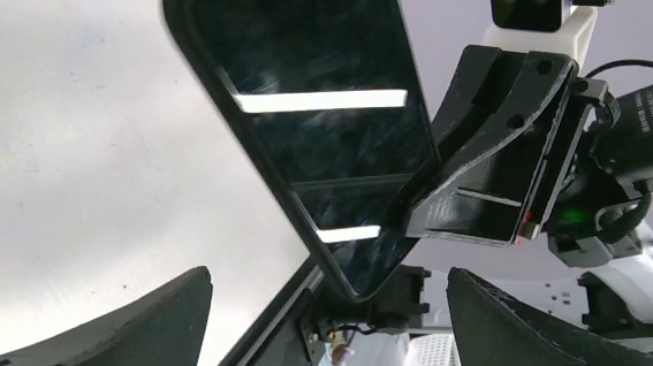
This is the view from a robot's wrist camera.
* **forward gap from fingertips along the tool axis to the phone at pixel (288, 28) (inches):** 1.6
* **the phone at pixel (288, 28) L/R of the gripper:** left
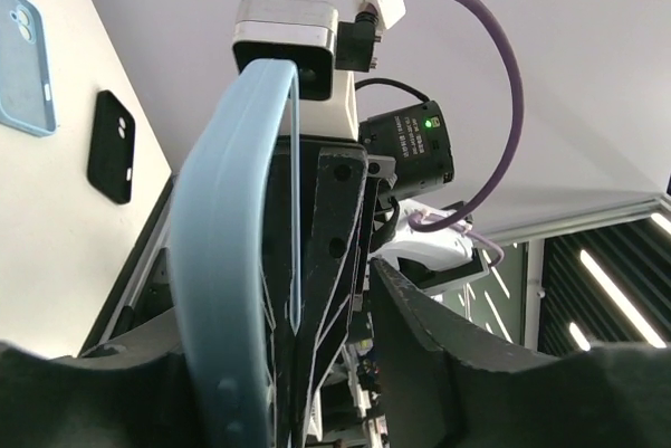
* **forward gap from fingertips along the tool axis to the light blue case at pixel (17, 79) (inches):** 11.6
* **the light blue case at pixel (17, 79) L/R of the gripper:** left
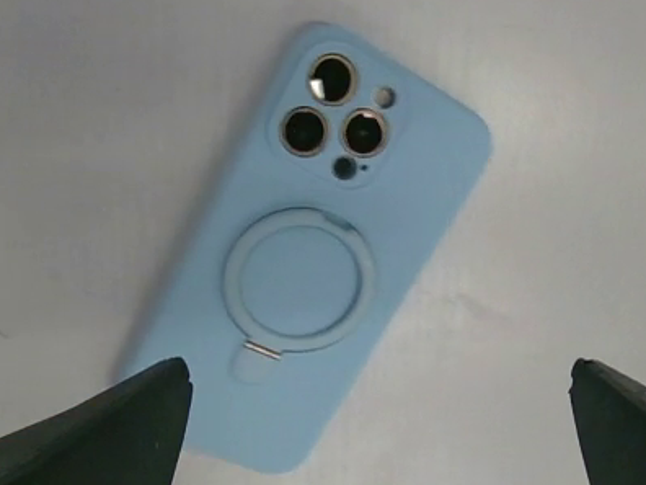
* **forward gap from fingertips along the tool axis to the phone at pixel (356, 165) (inches):** 4.0
